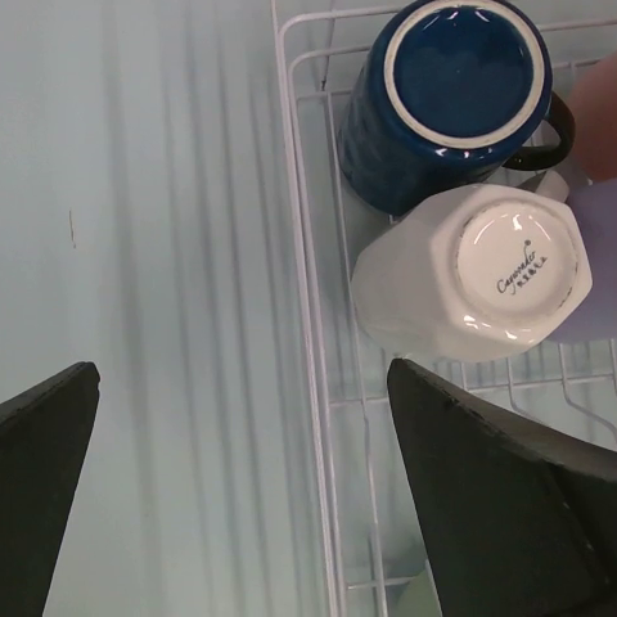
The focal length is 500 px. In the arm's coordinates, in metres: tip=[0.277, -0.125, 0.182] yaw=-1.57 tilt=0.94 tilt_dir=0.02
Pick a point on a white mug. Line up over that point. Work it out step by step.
White mug: at (476, 277)
Going straight down, the gripper lands at: (250, 356)
Error right in the image ~ 0.088 m
Error up in the image ~ 0.033 m
Image right, in the arm's axes = (cos(yaw), sin(yaw)) = (cos(-1.57), sin(-1.57)) = (0.001, -1.000)
Image up, in the arm's axes = (-sin(yaw), cos(yaw)) = (1.000, 0.001)
Move = error right * image right + error up * image up = 0.088 * (0.001, -1.000) + 0.033 * (1.000, 0.001) = (0.033, -0.088) m
New position = tip + move = (0.277, -0.125) + (0.033, -0.088) = (0.310, -0.213) m
Distance to move = sqrt(0.033**2 + (-0.088)**2) = 0.094 m
Lined up before moving (within 0.02 m)? 0.094 >= 0.02, so no
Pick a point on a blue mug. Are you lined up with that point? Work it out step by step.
Blue mug: at (453, 93)
Going straight down, the gripper lands at: (250, 356)
Error right in the image ~ 0.093 m
Error up in the image ~ 0.119 m
Image right, in the arm's axes = (cos(yaw), sin(yaw)) = (cos(-1.57), sin(-1.57)) = (0.001, -1.000)
Image up, in the arm's axes = (-sin(yaw), cos(yaw)) = (1.000, 0.001)
Move = error right * image right + error up * image up = 0.093 * (0.001, -1.000) + 0.119 * (1.000, 0.001) = (0.119, -0.093) m
New position = tip + move = (0.277, -0.125) + (0.119, -0.093) = (0.396, -0.218) m
Distance to move = sqrt(0.119**2 + (-0.093)**2) = 0.151 m
Lined up (within 0.02 m)? 0.151 >= 0.02, so no
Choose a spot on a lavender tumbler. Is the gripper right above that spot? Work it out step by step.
Lavender tumbler: at (612, 211)
Going straight down, the gripper lands at: (250, 356)
Error right in the image ~ 0.153 m
Error up in the image ~ 0.062 m
Image right, in the arm's axes = (cos(yaw), sin(yaw)) = (cos(-1.57), sin(-1.57)) = (0.001, -1.000)
Image up, in the arm's axes = (-sin(yaw), cos(yaw)) = (1.000, 0.001)
Move = error right * image right + error up * image up = 0.153 * (0.001, -1.000) + 0.062 * (1.000, 0.001) = (0.062, -0.153) m
New position = tip + move = (0.277, -0.125) + (0.062, -0.153) = (0.339, -0.278) m
Distance to move = sqrt(0.062**2 + (-0.153)**2) = 0.165 m
Lined up (within 0.02 m)? 0.165 >= 0.02, so no
